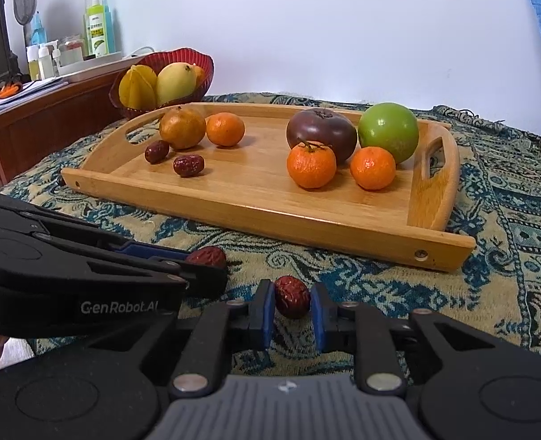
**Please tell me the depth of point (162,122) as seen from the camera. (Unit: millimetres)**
347

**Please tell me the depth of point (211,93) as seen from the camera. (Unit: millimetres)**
799

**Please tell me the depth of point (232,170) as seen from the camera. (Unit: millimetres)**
310

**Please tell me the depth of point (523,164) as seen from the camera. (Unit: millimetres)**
323

